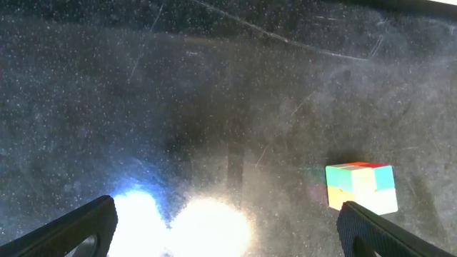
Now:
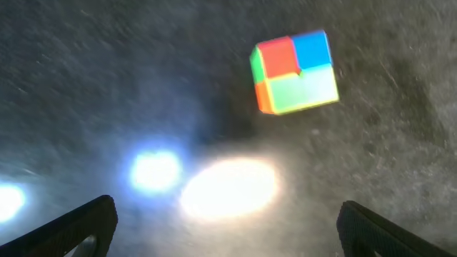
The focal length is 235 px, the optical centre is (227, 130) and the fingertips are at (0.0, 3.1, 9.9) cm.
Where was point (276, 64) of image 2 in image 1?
[360, 182]
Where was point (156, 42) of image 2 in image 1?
[262, 145]
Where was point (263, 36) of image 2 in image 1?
[334, 150]
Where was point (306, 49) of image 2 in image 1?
[380, 175]
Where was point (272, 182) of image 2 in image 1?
out of view
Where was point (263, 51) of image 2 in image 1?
[353, 172]
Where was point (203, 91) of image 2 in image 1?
[291, 186]
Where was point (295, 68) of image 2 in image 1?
[373, 188]
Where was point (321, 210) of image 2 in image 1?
out of view
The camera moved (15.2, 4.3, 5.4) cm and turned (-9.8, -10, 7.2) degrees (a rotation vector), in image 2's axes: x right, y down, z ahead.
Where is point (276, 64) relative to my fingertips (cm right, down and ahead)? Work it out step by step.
Match in image 1: (360, 182)
Lens distortion: small
With the camera's turn undone = (360, 182) rotated by (9.8, 10, -7.2) degrees = (421, 123)
Disparity in x = 421 - 276 = 145 px
Pixels from centre = 421 - 227 = 194 px
Depth = (focal length * move right - pixels from centre * move ahead) / disparity = (235 * 15.2 - 194 * 5.4) / 145 = (3572 - 1047.6) / 145 = 2524.4 / 145 = 17.4 cm
Right of the camera = (x - centre x) * depth / focal length = (276 - 227) * 17.4 / 235 = 3.6 cm
Down from the camera = (y - centre y) * depth / focal length = (64 - 130) * 17.4 / 235 = -4.9 cm
From the fingertips = (right, down, depth) - fingertips = (3.6, -4.9, 17.4) - (0.0, 3.1, 9.9) = (3.6, -8.0, 7.5) cm
Is that point where the fingertips would close? no
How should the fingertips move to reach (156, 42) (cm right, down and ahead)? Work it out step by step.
Match in image 1: (262, 145)
Lens distortion: small
With the camera's turn undone = (262, 145) rotated by (9.8, 10, -7.2) degrees = (305, 97)
Disparity in x = 305 - 156 = 149 px
Pixels from centre = 305 - 227 = 78 px
Depth = (focal length * move right - pixels from centre * move ahead) / disparity = (235 * 15.2 - 78 * 5.4) / 149 = (3572 - 421.2) / 149 = 3150.8 / 149 = 21.1 cm
Right of the camera = (x - centre x) * depth / focal length = (156 - 227) * 21.1 / 235 = -6.4 cm
Down from the camera = (y - centre y) * depth / focal length = (42 - 130) * 21.1 / 235 = -7.9 cm
From the fingertips = (right, down, depth) - fingertips = (-6.4, -7.9, 21.1) - (0.0, 3.1, 9.9) = (-6.4, -11.0, 11.2) cm
Is that point where the fingertips would close? no
